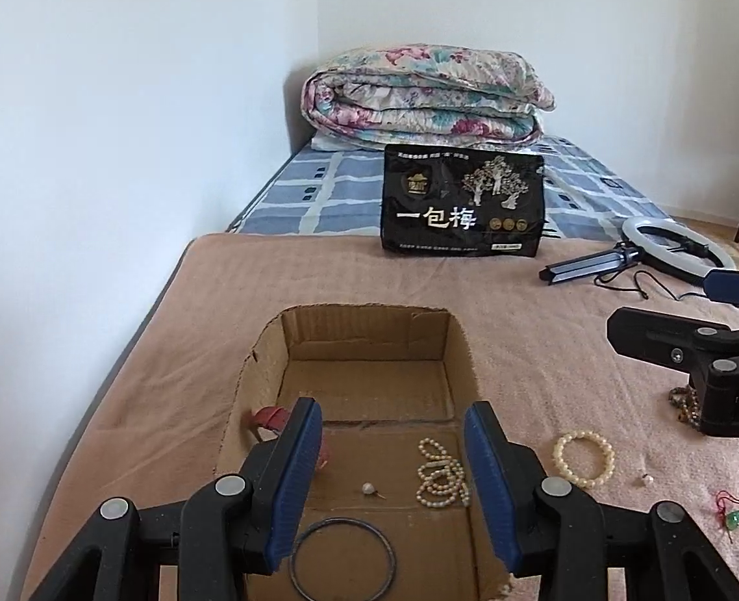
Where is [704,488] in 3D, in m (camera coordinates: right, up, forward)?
(0.294, -0.166, 0.231)

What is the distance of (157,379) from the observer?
1.202ft

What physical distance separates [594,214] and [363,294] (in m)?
0.582

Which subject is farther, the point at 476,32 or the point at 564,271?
the point at 476,32

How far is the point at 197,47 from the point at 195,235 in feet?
1.034

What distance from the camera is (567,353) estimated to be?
389 mm

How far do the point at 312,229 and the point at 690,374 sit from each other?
0.629m

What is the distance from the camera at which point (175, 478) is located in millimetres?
275

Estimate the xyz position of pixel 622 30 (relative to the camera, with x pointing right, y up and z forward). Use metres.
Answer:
(1.046, 1.157, 1.147)

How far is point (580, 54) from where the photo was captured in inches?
49.25

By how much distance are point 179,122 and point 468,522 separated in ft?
2.000

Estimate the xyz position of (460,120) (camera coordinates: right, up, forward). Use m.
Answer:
(0.259, 0.526, 1.066)

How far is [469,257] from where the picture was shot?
55.7 cm

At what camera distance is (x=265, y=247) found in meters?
0.575

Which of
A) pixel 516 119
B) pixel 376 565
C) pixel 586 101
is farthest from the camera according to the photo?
pixel 586 101

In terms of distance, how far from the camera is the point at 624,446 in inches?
11.30

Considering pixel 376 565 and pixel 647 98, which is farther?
pixel 647 98

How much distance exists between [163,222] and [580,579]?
0.576 m

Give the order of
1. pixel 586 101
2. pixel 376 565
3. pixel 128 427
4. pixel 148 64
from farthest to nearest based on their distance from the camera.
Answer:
pixel 586 101
pixel 148 64
pixel 128 427
pixel 376 565

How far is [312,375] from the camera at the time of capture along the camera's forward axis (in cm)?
36.9

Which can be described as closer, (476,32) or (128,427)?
(128,427)

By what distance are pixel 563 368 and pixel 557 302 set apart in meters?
0.125

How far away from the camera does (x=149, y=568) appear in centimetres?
6.3
